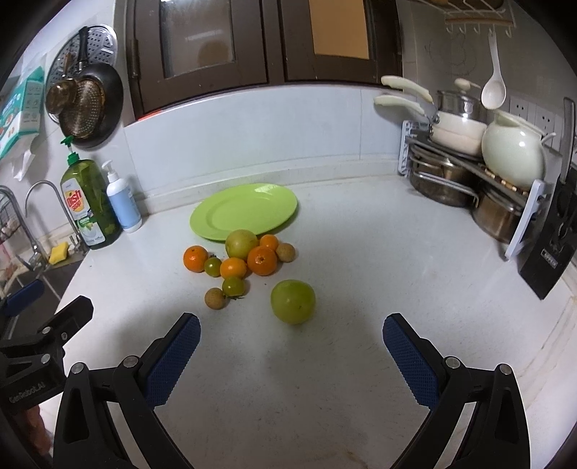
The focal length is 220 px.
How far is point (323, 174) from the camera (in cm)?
54.0
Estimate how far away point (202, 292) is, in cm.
29.0
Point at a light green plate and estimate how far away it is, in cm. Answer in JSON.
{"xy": [257, 209], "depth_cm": 44.6}
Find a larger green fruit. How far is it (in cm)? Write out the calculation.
Position in the image: (293, 300)
Edge pixels: (293, 279), (293, 324)
Size in pixels = 324 - 279 = 45 px
True size: about 4.8 cm
Distance = focal length * true size / size in pixels = 220 * 4.8 / 45 = 23.5 cm
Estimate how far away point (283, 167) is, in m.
0.520
